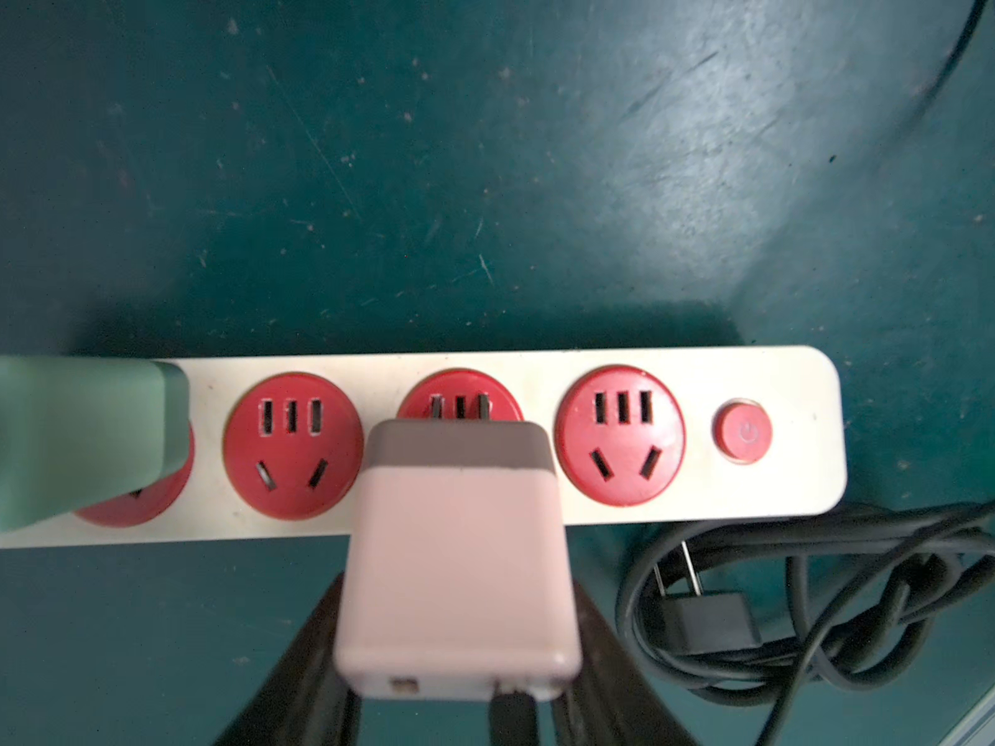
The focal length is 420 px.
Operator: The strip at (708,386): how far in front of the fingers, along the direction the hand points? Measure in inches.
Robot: Roughly 2.0 in.
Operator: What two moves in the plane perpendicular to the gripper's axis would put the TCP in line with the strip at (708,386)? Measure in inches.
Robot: It's 3.1 in right and 0.9 in up.
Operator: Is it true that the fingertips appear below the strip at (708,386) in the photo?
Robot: Yes.
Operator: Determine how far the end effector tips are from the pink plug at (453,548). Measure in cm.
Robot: 2.7 cm.
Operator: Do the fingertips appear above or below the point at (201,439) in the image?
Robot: The fingertips appear below the point at (201,439) in the image.
